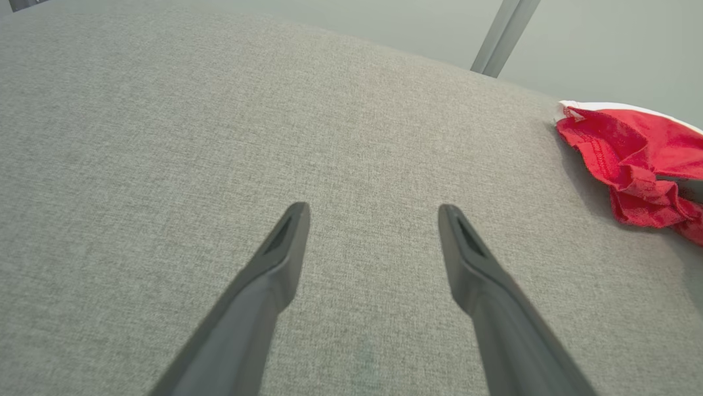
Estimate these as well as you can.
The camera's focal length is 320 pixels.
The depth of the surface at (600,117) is 28.6 centimetres.
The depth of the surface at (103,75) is 23.0 centimetres.
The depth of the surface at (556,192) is 24.8 centimetres.
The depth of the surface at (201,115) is 21.9 centimetres.
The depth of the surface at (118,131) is 19.5 centimetres.
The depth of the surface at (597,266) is 20.6 centimetres.
